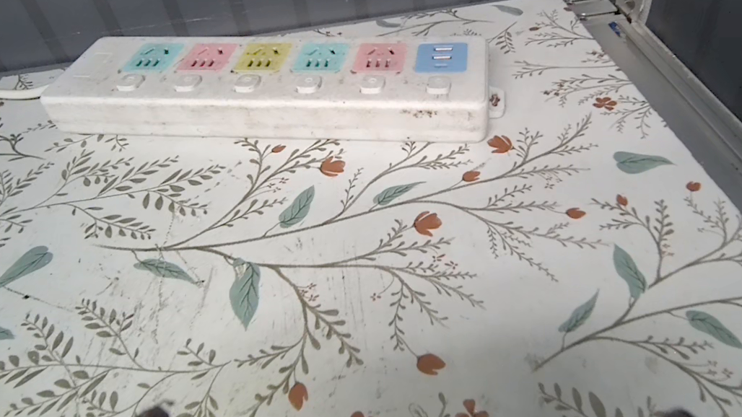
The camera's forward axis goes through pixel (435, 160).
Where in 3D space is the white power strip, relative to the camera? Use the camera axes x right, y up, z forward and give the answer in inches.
(-6.3, 1.7, 12.7)
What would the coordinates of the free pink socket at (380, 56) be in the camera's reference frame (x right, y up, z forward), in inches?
(-1.0, 2.6, 13.2)
